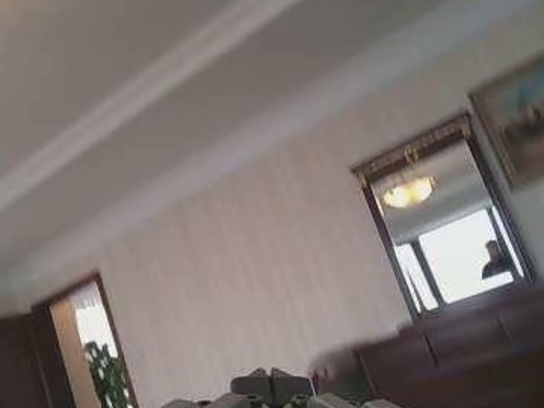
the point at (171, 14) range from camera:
2.7m
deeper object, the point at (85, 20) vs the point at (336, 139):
the point at (336, 139)
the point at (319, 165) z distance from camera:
3.6m
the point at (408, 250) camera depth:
3.3m
